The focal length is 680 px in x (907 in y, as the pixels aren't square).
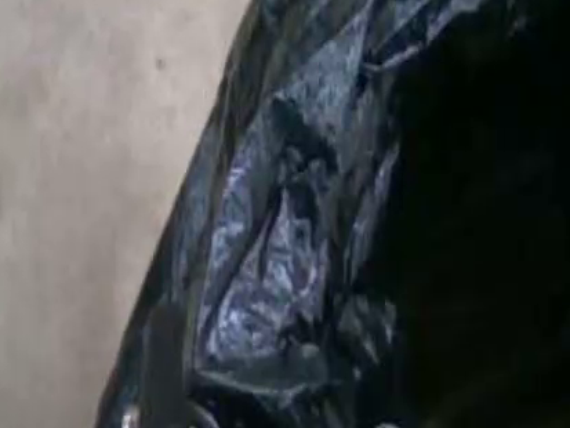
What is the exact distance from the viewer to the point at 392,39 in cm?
13.2

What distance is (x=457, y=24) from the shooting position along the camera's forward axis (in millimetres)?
139

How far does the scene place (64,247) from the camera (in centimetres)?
45.9

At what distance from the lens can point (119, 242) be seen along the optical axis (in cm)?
47.7

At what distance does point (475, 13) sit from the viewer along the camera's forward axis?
141mm

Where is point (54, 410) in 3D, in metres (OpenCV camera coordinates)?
(-0.148, 0.095, 0.415)

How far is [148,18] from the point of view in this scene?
56.4 cm

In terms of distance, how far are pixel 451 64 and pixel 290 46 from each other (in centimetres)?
3.7

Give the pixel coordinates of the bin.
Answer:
(296, 188)

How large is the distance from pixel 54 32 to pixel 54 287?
0.167 metres

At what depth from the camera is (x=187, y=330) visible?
0.111m

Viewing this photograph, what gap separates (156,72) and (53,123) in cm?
9.4

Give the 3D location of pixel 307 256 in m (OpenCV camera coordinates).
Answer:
(0.003, 0.005, 0.114)

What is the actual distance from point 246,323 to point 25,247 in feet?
1.251

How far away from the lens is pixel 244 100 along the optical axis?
0.125 metres
